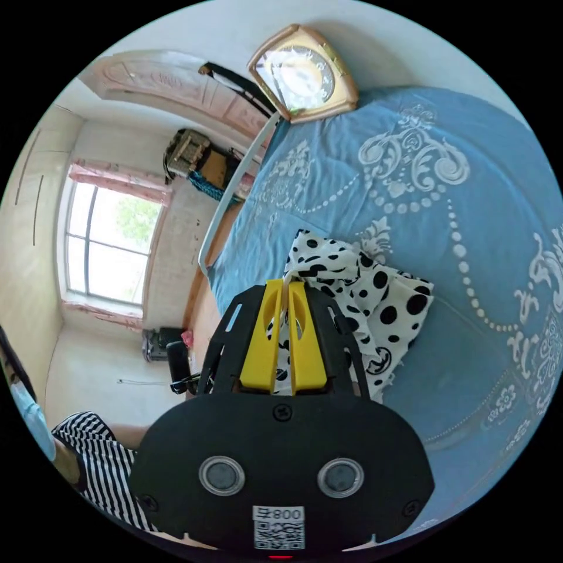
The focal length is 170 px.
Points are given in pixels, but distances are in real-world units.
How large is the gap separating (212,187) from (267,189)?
1777mm

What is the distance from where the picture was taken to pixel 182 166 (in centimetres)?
135.8

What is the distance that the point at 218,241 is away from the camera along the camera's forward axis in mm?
2715

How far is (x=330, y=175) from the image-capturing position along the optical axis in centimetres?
35.7

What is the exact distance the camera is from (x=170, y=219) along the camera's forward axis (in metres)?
2.283

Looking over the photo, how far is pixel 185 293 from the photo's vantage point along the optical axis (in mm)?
3196

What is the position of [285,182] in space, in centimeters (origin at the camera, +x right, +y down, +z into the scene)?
(0.5, -35.4, 49.8)

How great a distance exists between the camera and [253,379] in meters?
0.060

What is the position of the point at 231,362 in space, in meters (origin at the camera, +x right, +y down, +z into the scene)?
(-0.023, 0.033, 0.065)

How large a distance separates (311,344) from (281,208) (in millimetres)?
493

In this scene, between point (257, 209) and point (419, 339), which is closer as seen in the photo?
point (419, 339)

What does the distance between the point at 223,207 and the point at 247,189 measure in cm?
149.1

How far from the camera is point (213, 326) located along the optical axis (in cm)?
247.6

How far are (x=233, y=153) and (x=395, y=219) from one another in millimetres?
2223

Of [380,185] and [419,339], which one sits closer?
[419,339]

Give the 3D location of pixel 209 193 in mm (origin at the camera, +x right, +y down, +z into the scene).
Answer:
(-1158, -1435, 2166)

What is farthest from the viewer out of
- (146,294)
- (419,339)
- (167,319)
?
(167,319)

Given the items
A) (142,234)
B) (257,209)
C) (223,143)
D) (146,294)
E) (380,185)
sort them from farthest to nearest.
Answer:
(146,294), (142,234), (223,143), (257,209), (380,185)

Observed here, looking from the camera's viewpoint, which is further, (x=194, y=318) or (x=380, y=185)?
(x=194, y=318)

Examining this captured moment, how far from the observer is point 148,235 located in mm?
2312

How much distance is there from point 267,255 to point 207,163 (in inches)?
79.46

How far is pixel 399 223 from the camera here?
0.751 feet

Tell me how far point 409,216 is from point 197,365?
3.709 m
